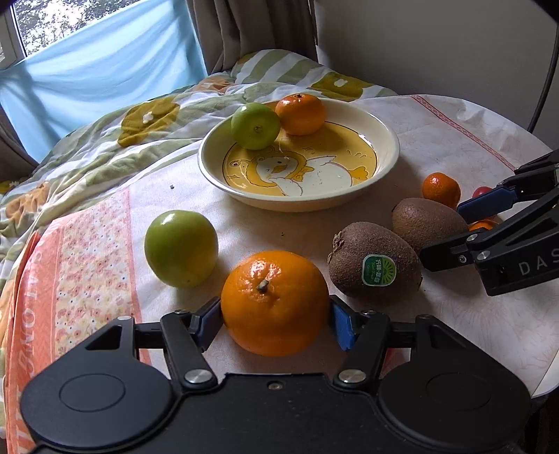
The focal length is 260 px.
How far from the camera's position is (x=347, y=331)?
102 millimetres

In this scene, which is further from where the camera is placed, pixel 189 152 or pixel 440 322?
pixel 189 152

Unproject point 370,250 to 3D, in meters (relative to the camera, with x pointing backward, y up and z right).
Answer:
(-0.143, -0.004, 0.054)

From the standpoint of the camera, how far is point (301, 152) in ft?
0.876

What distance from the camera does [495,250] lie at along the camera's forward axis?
0.080 metres

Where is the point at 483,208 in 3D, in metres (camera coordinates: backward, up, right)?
(-0.150, 0.026, 0.158)

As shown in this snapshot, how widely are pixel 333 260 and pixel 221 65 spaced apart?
4.259ft

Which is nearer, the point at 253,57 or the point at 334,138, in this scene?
the point at 334,138

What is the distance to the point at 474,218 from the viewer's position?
16.1 cm

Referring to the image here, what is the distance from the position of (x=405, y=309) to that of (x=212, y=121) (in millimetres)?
731

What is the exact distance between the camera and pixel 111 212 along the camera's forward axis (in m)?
0.264

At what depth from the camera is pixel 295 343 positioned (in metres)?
0.120

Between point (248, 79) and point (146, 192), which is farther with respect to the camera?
point (248, 79)

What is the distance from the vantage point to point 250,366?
14.9 cm

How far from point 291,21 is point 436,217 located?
4.701 feet

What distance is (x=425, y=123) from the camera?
0.995 feet

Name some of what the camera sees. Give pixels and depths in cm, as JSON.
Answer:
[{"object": "orange", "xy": [274, 302], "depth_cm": 11.7}]

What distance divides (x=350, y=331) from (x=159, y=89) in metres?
1.519
